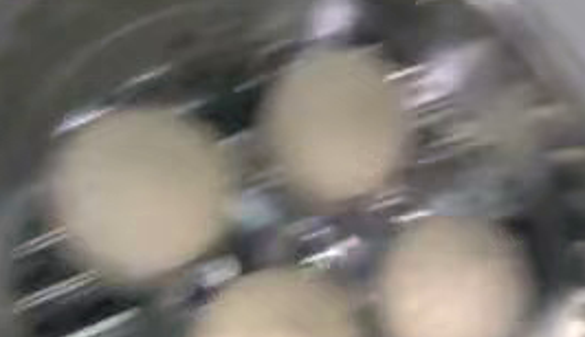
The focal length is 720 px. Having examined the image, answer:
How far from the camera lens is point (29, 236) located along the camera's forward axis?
0.352 metres

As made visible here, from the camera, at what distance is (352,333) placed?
0.326m

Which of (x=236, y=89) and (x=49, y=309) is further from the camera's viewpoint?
(x=236, y=89)

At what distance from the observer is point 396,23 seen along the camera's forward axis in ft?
1.308

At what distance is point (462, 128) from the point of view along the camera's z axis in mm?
397

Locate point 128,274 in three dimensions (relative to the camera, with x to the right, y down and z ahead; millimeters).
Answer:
(-68, 46, 331)

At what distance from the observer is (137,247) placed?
32.0 centimetres

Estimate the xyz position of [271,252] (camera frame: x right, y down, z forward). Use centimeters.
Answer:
(-0.9, 4.1, 36.1)

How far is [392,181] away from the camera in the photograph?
0.379 meters

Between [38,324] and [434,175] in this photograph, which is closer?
[38,324]

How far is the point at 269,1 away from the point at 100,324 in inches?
7.33

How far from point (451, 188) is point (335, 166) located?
72 mm

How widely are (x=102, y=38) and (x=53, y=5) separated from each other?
0.050 meters

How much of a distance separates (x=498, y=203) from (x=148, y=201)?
0.179 m

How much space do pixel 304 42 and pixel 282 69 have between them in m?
0.021

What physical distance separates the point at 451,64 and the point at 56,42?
0.193 meters

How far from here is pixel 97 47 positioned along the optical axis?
0.384m

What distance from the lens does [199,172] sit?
33.0cm

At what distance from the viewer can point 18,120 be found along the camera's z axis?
0.360 metres

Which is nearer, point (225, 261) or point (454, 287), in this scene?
point (454, 287)

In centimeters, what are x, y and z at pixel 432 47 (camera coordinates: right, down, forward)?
(7.7, -6.7, 39.4)
